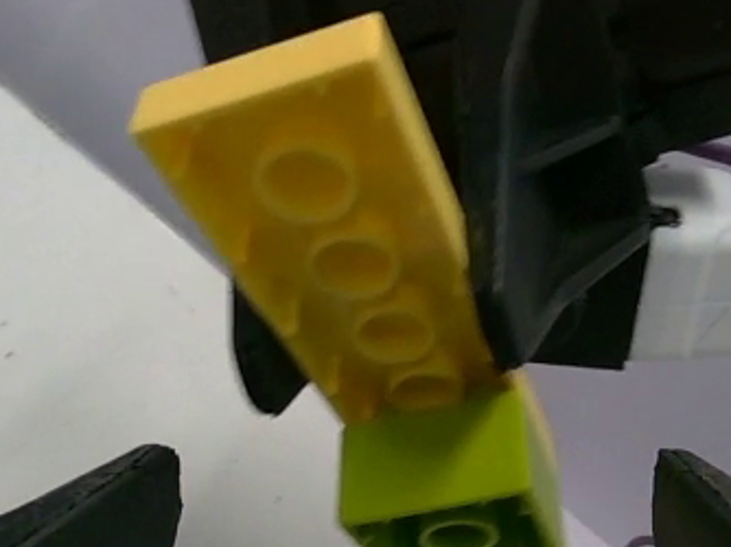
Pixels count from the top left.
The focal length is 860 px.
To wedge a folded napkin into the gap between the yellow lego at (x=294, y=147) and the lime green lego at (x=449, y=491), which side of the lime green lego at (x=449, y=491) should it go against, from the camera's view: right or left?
left
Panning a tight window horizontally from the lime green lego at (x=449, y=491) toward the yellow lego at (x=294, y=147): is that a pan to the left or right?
left
